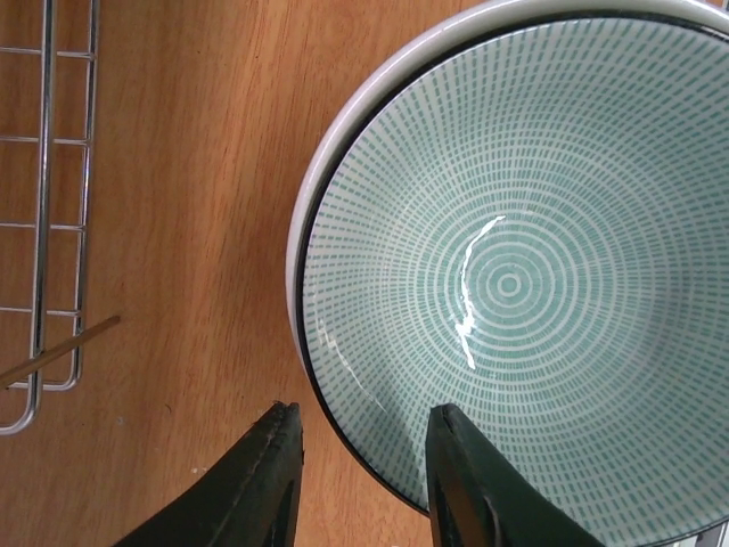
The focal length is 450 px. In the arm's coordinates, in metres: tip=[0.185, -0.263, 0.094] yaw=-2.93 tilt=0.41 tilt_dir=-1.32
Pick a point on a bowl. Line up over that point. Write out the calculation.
Bowl: at (507, 255)
Spot straight below the gripper: (369, 344)
Offset right in the image ≈ 0.046 m
Offset up in the image ≈ 0.036 m
Image right, in the arm's axes = (cos(yaw), sin(yaw)) = (cos(-2.93), sin(-2.93)) = (-0.978, -0.210)
Image up, in the arm's axes = (-sin(yaw), cos(yaw)) = (0.210, -0.978)
Move = offset right * image right + offset up * image up = 0.046 * (-0.978, -0.210) + 0.036 * (0.210, -0.978) = (-0.037, -0.045) m
Target = tip + move = (0.185, -0.263) + (-0.037, -0.045) = (0.148, -0.308) m
Length of the move = sqrt((-0.037)^2 + (-0.045)^2) = 0.058 m
Lined up already (within 0.02 m)? 0.058 >= 0.02, so no
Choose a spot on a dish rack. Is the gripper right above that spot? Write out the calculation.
Dish rack: at (34, 386)
Spot straight below the gripper: (369, 344)
Offset right in the image ≈ -0.099 m
Offset up in the image ≈ -0.003 m
Image right, in the arm's axes = (cos(yaw), sin(yaw)) = (cos(-2.93), sin(-2.93)) = (-0.978, -0.210)
Image up, in the arm's axes = (-sin(yaw), cos(yaw)) = (0.210, -0.978)
Move = offset right * image right + offset up * image up = -0.099 * (-0.978, -0.210) + (-0.003) * (0.210, -0.978) = (0.096, 0.024) m
Target = tip + move = (0.185, -0.263) + (0.096, 0.024) = (0.281, -0.239) m
Length of the move = sqrt(0.096^2 + 0.024^2) = 0.099 m
Lined up (within 0.02 m)? 0.099 >= 0.02, so no
